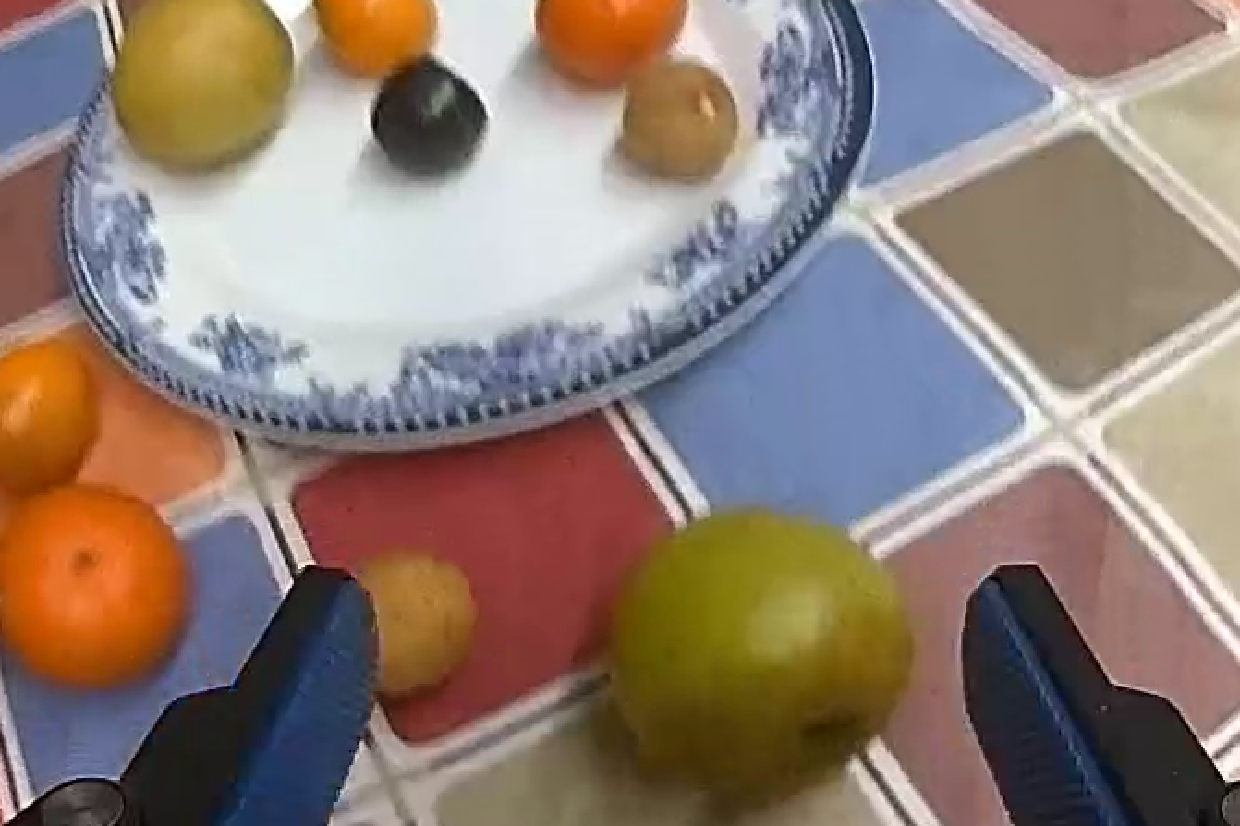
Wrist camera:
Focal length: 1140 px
I'm about to grab the big green round fruit at (x=760, y=653). How wide is it? Spell it out.
forty-eight millimetres
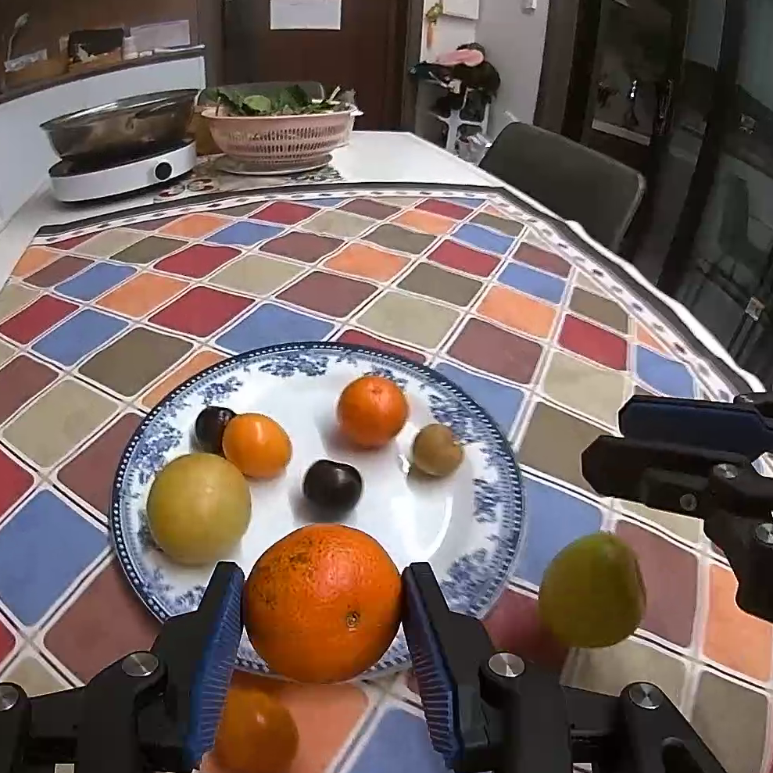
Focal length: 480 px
I'm about to grab the large orange at (x=322, y=603). How wide is it? Spell it out.
thirty-seven millimetres
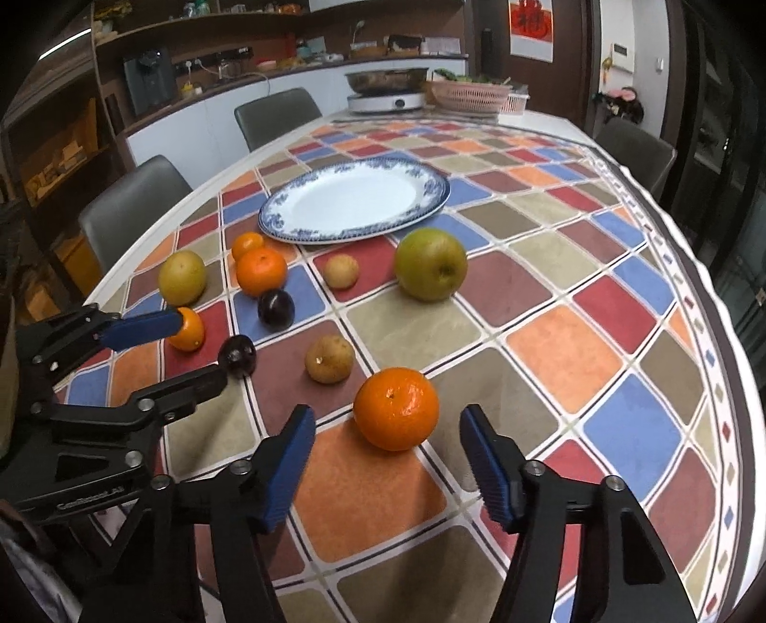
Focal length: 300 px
I'm about to grab the brown fruit at (x=329, y=358). How wide is it? Spell it out.
twenty-six millimetres
